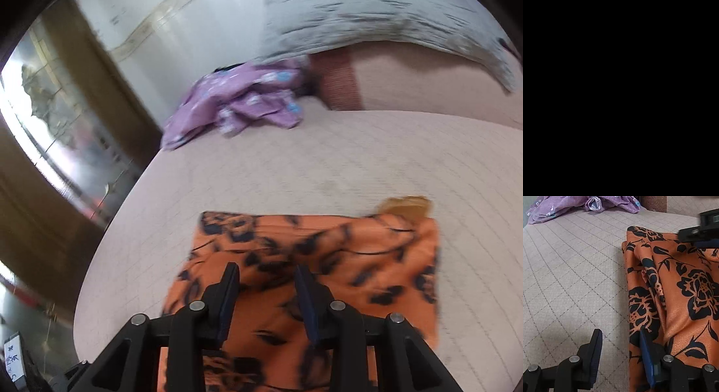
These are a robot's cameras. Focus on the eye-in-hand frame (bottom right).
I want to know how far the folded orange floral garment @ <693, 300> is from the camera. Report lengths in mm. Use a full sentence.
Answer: The depth of the folded orange floral garment @ <693, 300> is 123 mm.
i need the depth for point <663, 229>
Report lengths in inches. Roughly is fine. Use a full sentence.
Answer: Point <663, 229> lies at roughly 14 in from the camera.
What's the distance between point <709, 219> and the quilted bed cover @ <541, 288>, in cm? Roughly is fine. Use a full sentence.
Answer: The distance of point <709, 219> from the quilted bed cover @ <541, 288> is about 27 cm.
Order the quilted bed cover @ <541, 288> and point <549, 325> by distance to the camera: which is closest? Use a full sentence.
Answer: From the camera's viewpoint, the closer of the quilted bed cover @ <541, 288> and point <549, 325> is point <549, 325>.
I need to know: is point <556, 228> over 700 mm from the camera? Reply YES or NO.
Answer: NO
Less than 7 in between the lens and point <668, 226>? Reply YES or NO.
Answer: NO
